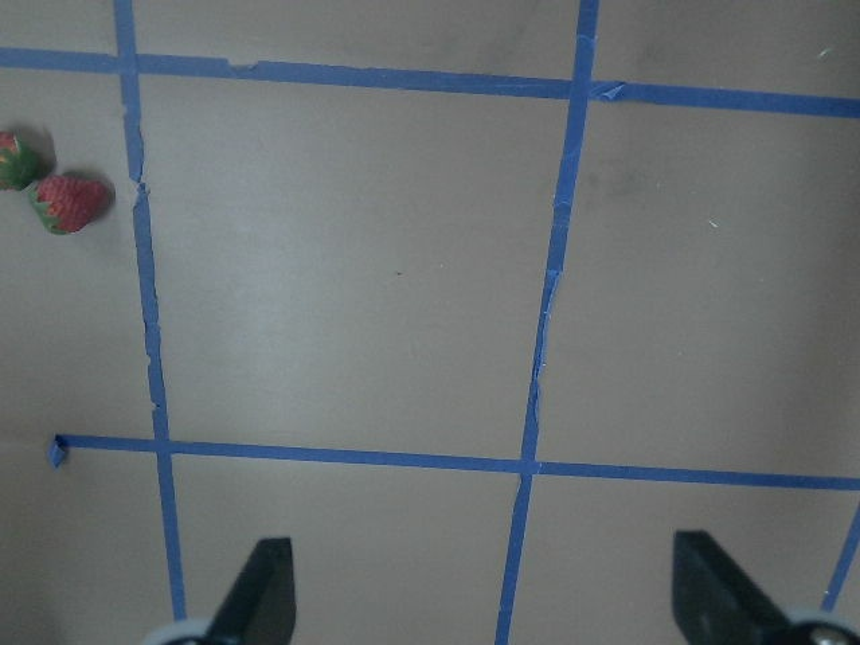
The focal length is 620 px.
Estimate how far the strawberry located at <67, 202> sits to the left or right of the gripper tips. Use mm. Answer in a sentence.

In the left-right direction, the strawberry located at <67, 202> is displaced from the claw by 213 mm to the left.

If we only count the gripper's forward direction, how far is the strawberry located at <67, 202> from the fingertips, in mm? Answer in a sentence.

Along the gripper's pointing direction, the strawberry located at <67, 202> lies ahead of the fingertips by 188 mm.

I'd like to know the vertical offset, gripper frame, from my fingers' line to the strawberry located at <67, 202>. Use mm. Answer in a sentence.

Viewed through the wrist-mounted camera, the strawberry located at <67, 202> is displaced vertically from the gripper's boresight by 105 mm up.

